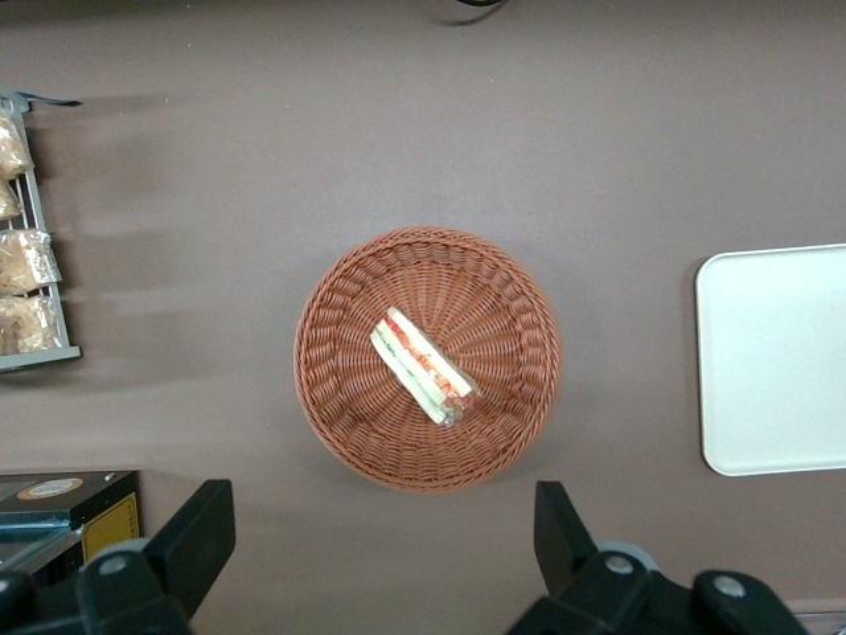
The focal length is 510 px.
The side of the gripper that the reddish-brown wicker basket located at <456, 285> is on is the right.
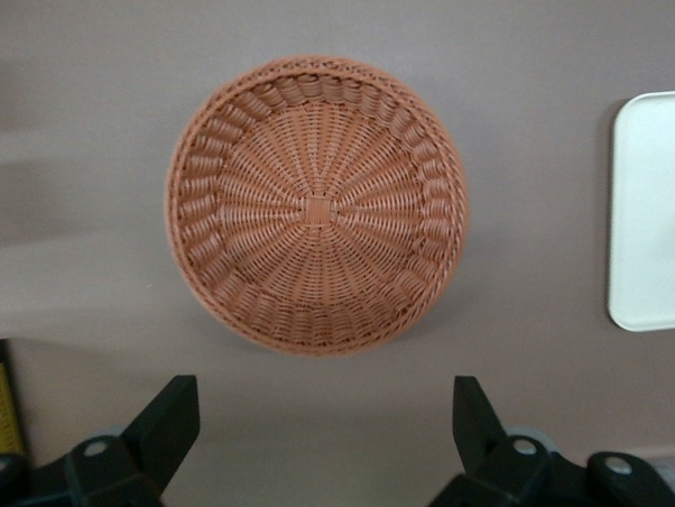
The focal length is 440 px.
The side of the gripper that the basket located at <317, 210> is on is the left.
